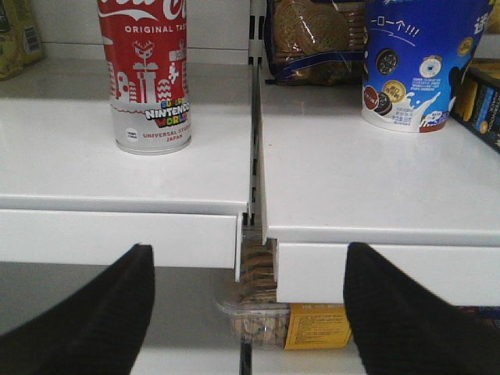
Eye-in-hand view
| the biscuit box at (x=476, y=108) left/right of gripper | Right. |
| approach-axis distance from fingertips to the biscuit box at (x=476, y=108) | 7 inches. |
